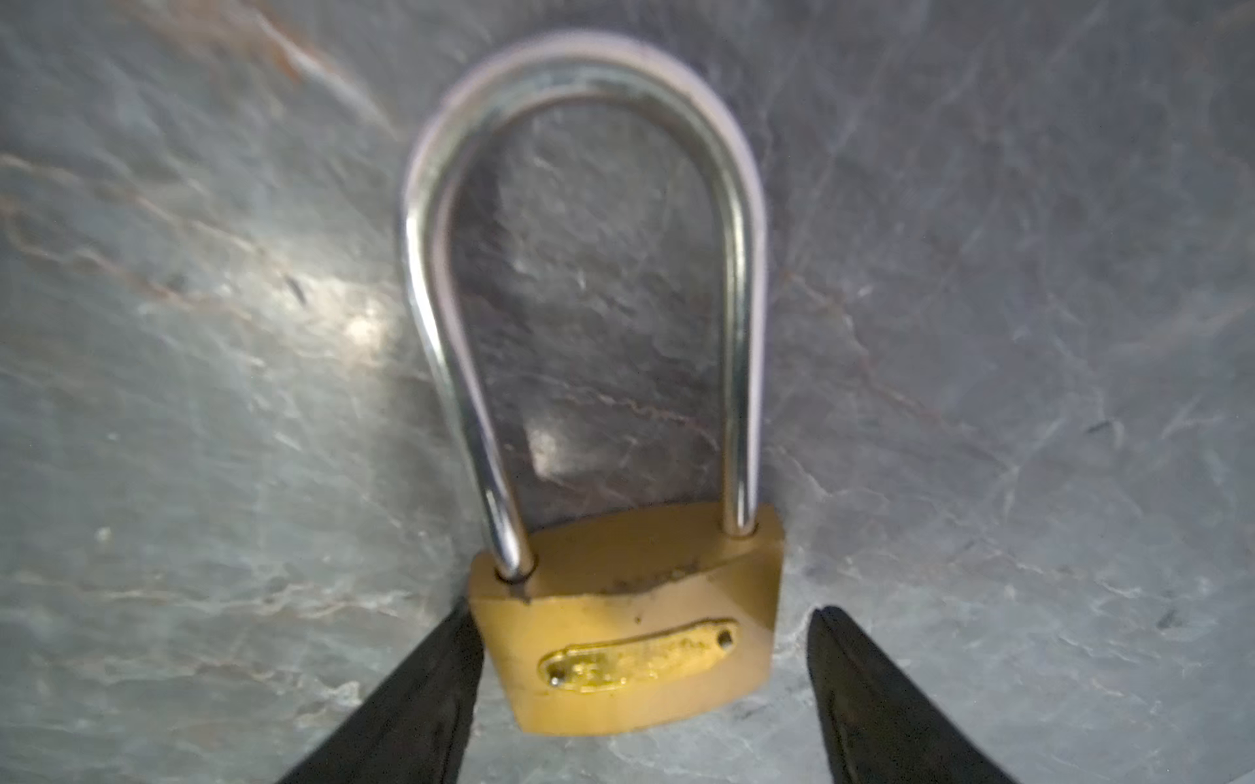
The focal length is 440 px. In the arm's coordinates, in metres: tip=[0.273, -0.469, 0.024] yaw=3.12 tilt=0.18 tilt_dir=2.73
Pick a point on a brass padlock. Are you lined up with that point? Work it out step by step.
Brass padlock: pixel (632, 612)
Spot straight below the gripper: (631, 640)
Offset right in the image ≈ -0.001 m
Offset up in the image ≈ 0.020 m
Image right, in the arm's axes = (cos(yaw), sin(yaw)) = (cos(3.12), sin(3.12)) = (-1.000, 0.022)
Image up, in the arm's axes = (-sin(yaw), cos(yaw)) = (-0.022, -1.000)
Move = offset right · image right + offset up · image up = -0.001 · (-1.000, 0.022) + 0.020 · (-0.022, -1.000) = (0.001, -0.020) m
Goal = tip + move = (0.273, -0.469) + (0.001, -0.020) = (0.274, -0.489) m
Distance to move = √(0.001² + (-0.020)²) = 0.02002 m
Lined up (within 0.02 m)? 0.02002 ≥ 0.02, so no
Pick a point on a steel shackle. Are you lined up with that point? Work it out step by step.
Steel shackle: pixel (736, 305)
Spot straight below the gripper: (631, 640)
Offset right in the image ≈ 0.018 m
Offset up in the image ≈ 0.066 m
Image right, in the arm's axes = (cos(yaw), sin(yaw)) = (cos(3.12), sin(3.12)) = (-1.000, 0.022)
Image up, in the arm's axes = (-sin(yaw), cos(yaw)) = (-0.022, -1.000)
Move = offset right · image right + offset up · image up = 0.018 · (-1.000, 0.022) + 0.066 · (-0.022, -1.000) = (-0.019, -0.066) m
Goal = tip + move = (0.273, -0.469) + (-0.019, -0.066) = (0.254, -0.535) m
Distance to move = √((-0.019)² + (-0.066)²) = 0.069 m
Lined up (within 0.02 m)? 0.069 ≥ 0.02, so no
